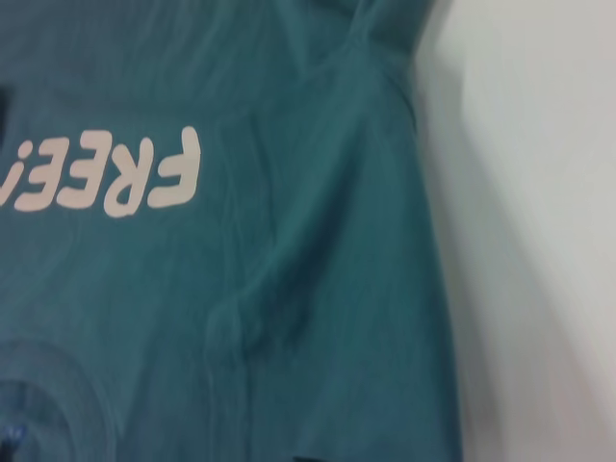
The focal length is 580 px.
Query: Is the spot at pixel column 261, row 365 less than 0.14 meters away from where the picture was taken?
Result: no
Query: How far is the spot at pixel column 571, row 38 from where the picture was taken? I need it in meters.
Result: roughly 0.259 meters
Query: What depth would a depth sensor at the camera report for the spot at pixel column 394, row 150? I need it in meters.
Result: roughly 0.270 meters
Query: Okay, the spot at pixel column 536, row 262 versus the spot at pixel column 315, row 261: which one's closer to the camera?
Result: the spot at pixel column 536, row 262
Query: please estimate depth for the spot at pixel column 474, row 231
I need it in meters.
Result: roughly 0.251 meters
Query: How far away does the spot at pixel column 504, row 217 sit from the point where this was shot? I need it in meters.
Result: roughly 0.246 meters
